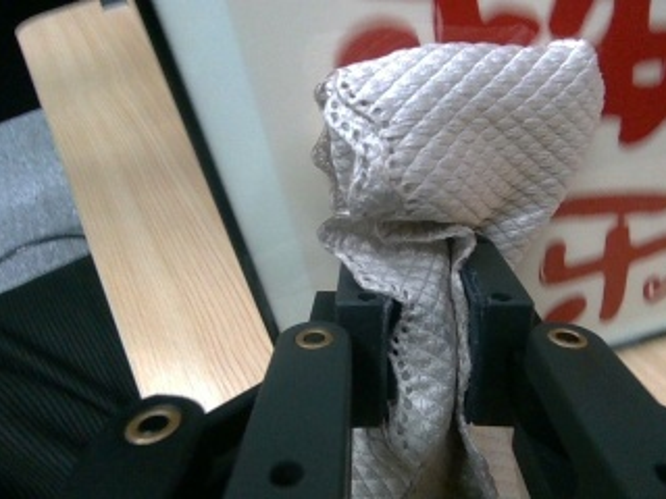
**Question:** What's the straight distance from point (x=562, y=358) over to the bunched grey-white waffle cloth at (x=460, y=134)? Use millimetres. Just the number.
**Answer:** 41

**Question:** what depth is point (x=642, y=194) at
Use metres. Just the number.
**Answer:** 0.122

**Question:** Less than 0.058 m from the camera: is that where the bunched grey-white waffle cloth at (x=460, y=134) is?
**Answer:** No.

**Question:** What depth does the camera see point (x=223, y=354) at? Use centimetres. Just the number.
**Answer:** 17.4

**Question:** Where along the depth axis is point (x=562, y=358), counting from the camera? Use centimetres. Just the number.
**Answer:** 6.4

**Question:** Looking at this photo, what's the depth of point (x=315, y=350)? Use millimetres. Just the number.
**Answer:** 70

